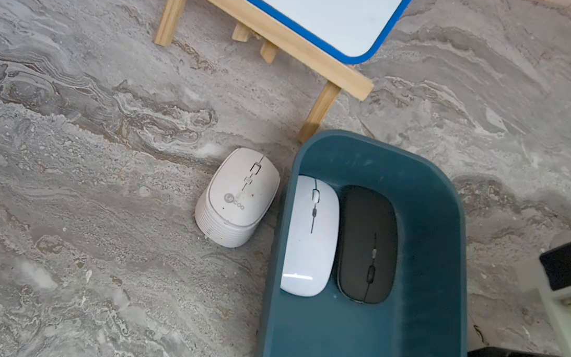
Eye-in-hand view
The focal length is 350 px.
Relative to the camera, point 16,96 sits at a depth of 29.9 cm.
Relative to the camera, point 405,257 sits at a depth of 36.7 cm.
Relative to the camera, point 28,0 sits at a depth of 34.2 cm.
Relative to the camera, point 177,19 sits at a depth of 35.8 cm.
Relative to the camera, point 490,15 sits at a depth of 57.7 cm.
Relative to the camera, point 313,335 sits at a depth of 31.0 cm.
